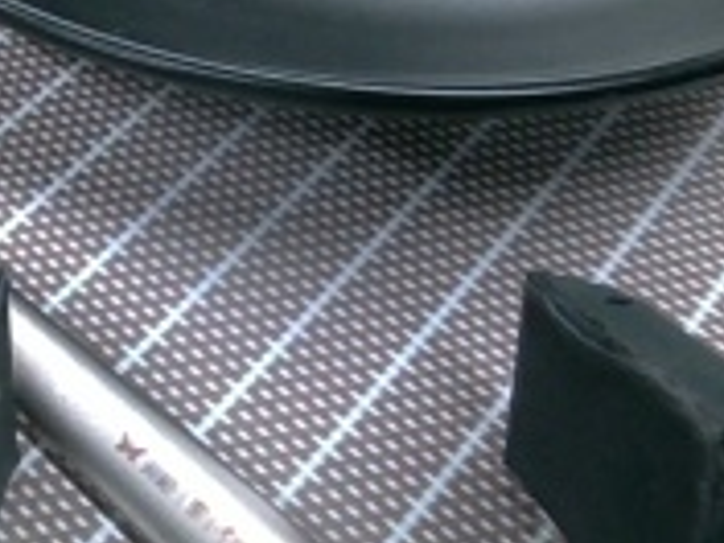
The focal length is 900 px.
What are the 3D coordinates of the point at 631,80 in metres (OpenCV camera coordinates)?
(0.029, -0.021, 0.106)

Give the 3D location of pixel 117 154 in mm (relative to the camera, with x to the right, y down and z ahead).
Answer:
(-34, -17, 123)

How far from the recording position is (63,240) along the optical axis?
115 mm

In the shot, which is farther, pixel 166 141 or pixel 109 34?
pixel 166 141

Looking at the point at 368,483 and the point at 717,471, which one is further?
the point at 368,483

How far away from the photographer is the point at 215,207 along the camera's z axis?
0.122 meters

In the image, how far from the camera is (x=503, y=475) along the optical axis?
0.113 m

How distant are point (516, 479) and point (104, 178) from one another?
0.066m

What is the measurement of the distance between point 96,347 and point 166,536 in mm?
26

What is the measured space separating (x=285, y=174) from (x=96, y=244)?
1.11 inches

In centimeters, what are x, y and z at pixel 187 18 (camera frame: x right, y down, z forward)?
(-2.2, -3.2, 11.0)

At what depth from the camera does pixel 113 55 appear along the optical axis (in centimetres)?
9.8

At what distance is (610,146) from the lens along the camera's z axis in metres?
0.138

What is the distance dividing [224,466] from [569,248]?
59mm

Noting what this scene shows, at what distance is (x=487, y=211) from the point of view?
0.129m

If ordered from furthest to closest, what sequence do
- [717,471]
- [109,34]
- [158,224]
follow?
[158,224], [109,34], [717,471]

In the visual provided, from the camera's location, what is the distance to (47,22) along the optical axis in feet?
0.318

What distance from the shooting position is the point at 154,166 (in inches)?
4.83

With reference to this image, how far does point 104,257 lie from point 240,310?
0.064ft

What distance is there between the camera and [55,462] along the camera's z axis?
0.093 m

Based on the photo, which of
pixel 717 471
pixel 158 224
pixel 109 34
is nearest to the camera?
pixel 717 471

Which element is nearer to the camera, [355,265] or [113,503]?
[113,503]
